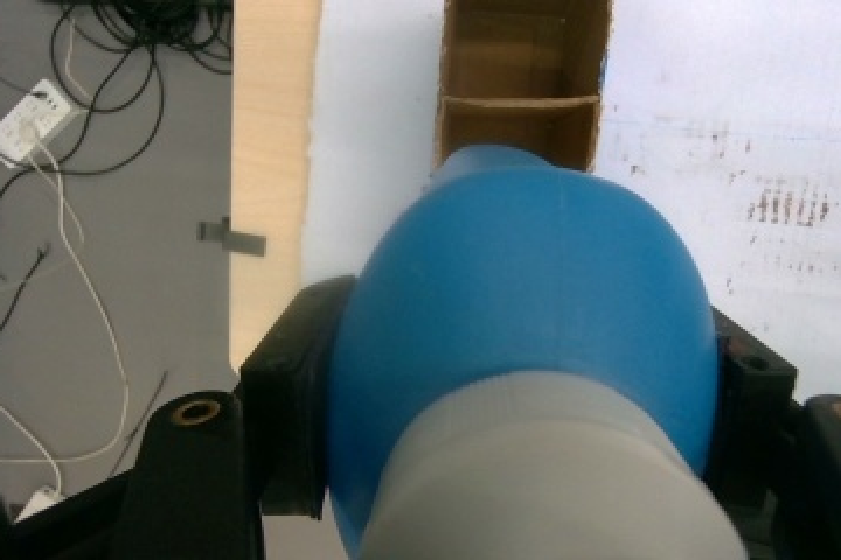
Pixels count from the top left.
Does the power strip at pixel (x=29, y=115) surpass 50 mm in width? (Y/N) Y
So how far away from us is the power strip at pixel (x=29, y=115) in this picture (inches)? ~45.9 in
